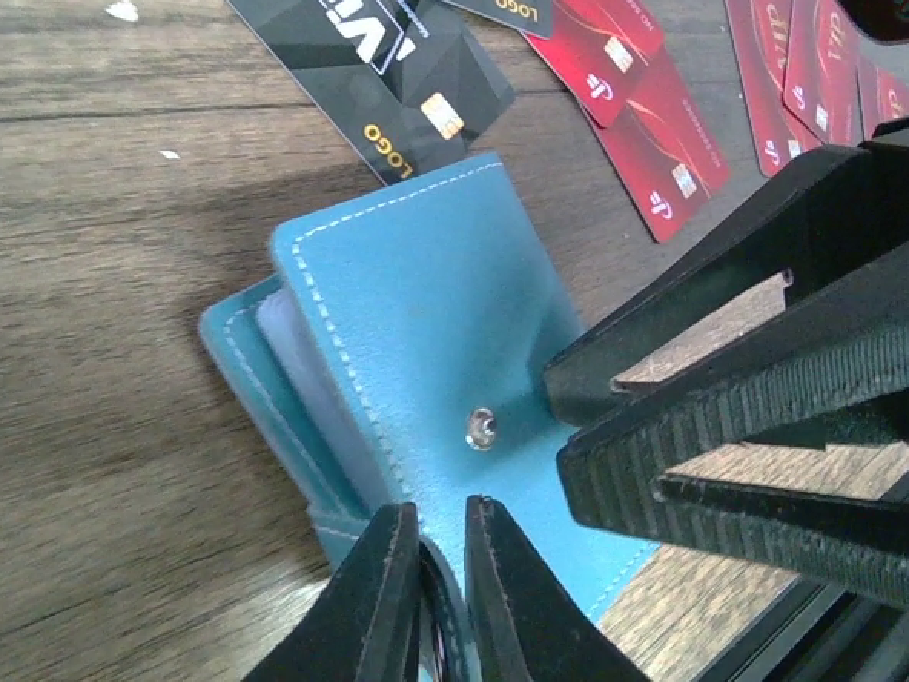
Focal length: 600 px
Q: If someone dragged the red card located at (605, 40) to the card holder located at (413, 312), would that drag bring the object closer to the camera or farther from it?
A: closer
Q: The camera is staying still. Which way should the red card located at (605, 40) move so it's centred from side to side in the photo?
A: left
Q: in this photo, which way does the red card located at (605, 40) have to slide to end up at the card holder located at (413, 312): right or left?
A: left
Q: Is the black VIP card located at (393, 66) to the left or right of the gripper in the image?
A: left
